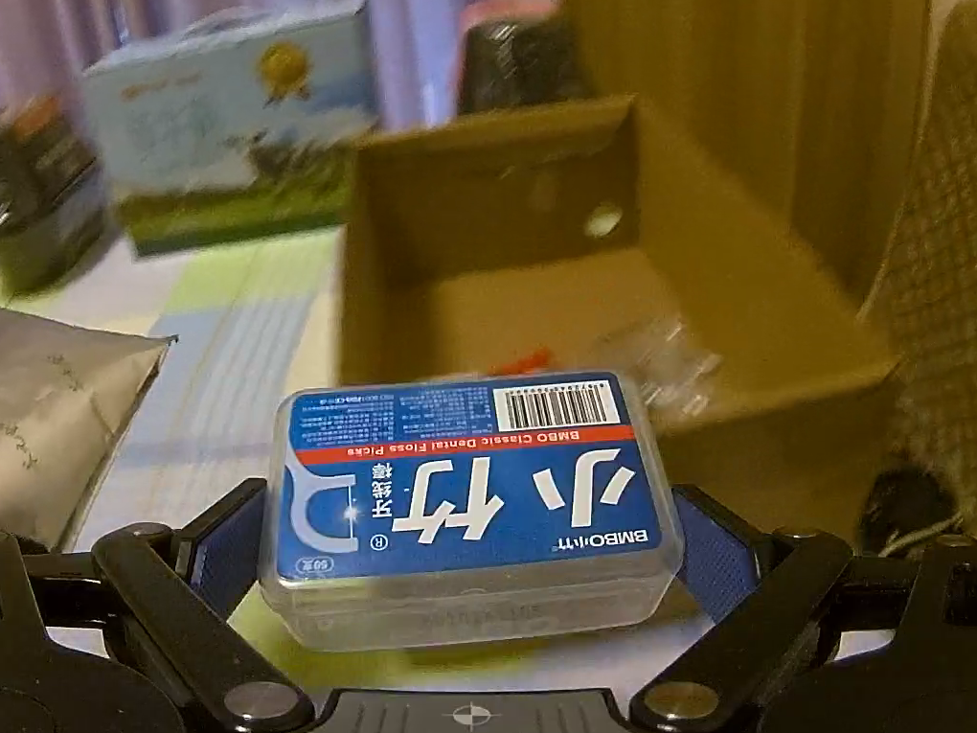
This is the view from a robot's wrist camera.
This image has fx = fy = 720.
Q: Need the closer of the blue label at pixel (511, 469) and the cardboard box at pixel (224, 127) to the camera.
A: the blue label
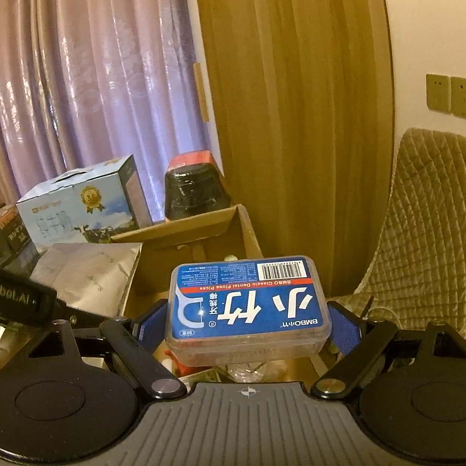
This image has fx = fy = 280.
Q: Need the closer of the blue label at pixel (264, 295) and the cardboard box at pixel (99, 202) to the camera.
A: the blue label
